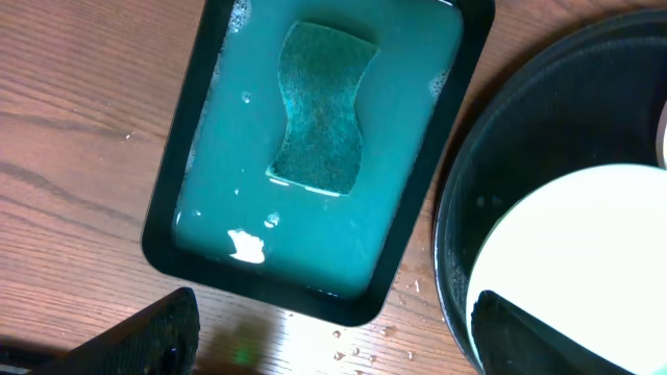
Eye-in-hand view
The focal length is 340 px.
From the camera, how far is the spot at pixel (501, 232) in millimeters? Return JSON.
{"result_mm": 248}
Which object lies further away from the lens, the spot at pixel (263, 243) or the sponge at (320, 109)? Return JSON.
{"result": "spot at pixel (263, 243)"}
How far is the spot at pixel (139, 52) from where the picture was taken in millimeters? Return JSON.
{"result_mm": 261}
please estimate depth for the spot at pixel (496, 191)
Measure in millimeters. Return JSON.
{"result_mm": 292}
Please report the distance between the lens and the spot at pixel (124, 167). Measure in millimeters. Return JSON.
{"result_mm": 275}
What distance separates the sponge at (320, 109) from the spot at pixel (289, 250) in millimeters? Return JSON.
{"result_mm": 122}
